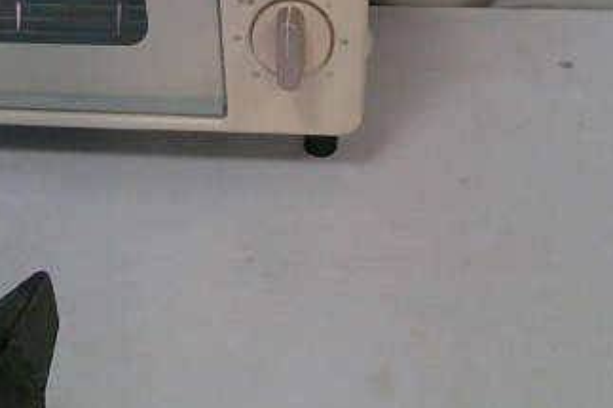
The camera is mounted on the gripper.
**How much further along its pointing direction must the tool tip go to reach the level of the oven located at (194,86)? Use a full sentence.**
Counting only the direction the gripper points, the oven located at (194,86) is ahead of the jaw tips by 24.2 centimeters.

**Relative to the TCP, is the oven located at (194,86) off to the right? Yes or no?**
no

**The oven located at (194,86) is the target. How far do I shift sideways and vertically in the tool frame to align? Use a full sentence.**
To center the oven located at (194,86) on the tool axis, the gripper moves 5.4 centimeters left and 9.4 centimeters down.

